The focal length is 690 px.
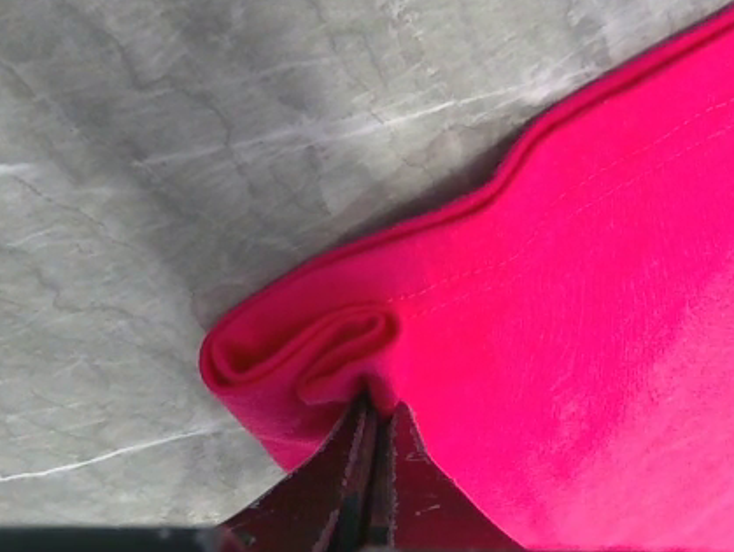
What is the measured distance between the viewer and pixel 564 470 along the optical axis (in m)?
0.201

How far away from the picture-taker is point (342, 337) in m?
0.136

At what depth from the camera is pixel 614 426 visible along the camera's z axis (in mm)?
193

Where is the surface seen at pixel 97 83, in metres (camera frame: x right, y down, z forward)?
(-0.036, -0.026, 0.097)

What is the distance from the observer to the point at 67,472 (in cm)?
14.5

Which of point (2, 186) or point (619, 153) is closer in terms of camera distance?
point (2, 186)

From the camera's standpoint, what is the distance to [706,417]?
20.7 cm

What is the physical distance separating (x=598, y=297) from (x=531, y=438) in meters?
0.051

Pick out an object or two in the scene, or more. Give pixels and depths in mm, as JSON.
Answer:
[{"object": "red t-shirt", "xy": [694, 258], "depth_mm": 154}]

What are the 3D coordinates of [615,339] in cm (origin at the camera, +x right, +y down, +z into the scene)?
(6.2, 1.6, 16.5)

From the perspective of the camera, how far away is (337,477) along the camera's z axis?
0.096 m

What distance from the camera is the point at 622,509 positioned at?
23.2cm

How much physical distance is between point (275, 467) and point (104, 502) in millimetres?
39

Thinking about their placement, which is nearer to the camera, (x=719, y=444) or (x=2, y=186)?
(x=2, y=186)

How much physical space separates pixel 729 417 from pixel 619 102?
0.458ft

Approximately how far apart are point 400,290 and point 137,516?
8.6 centimetres

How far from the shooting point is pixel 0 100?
3.75 inches

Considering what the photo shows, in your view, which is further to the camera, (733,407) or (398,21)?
(733,407)
